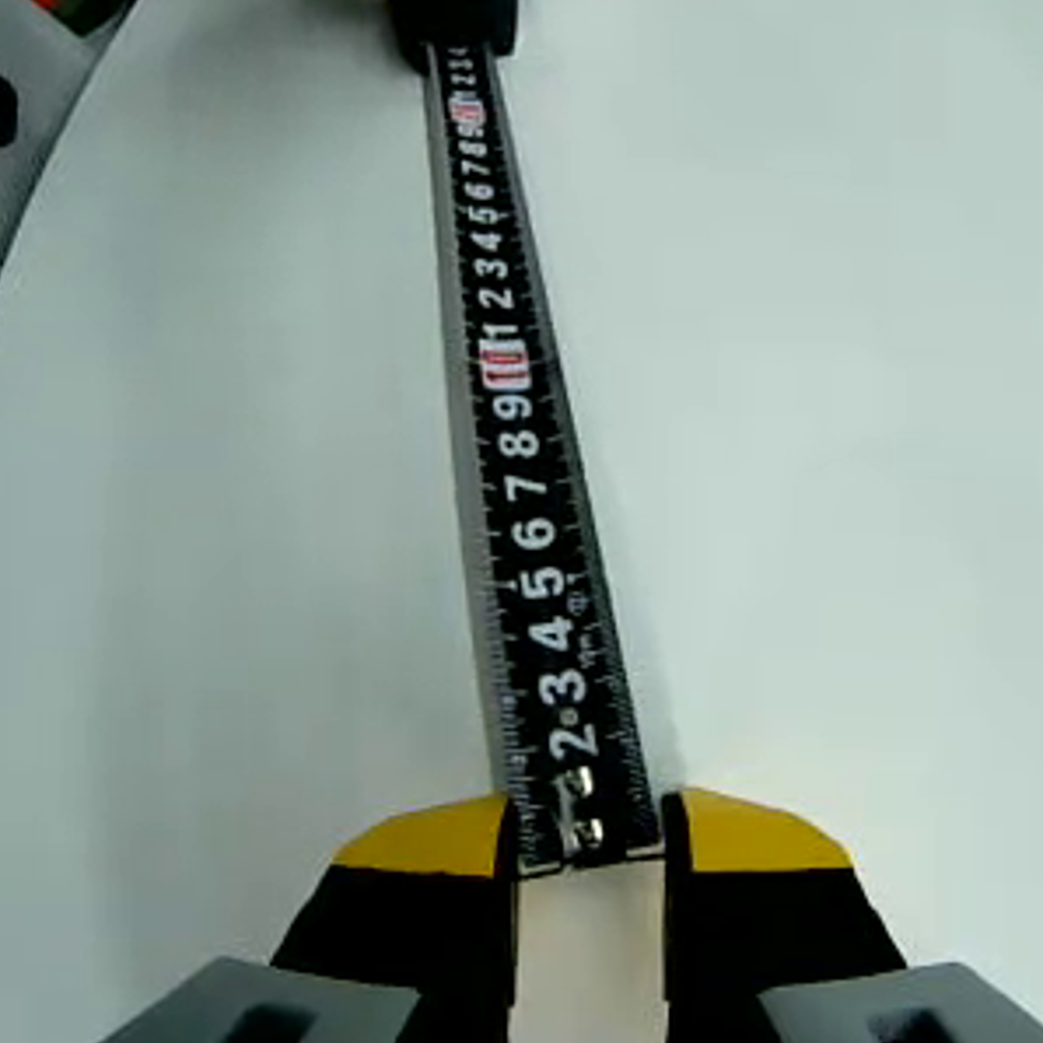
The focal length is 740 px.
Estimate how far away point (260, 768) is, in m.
0.131
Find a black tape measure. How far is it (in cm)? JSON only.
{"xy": [572, 761], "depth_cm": 11.7}
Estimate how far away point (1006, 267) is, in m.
0.185
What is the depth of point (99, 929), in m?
0.109
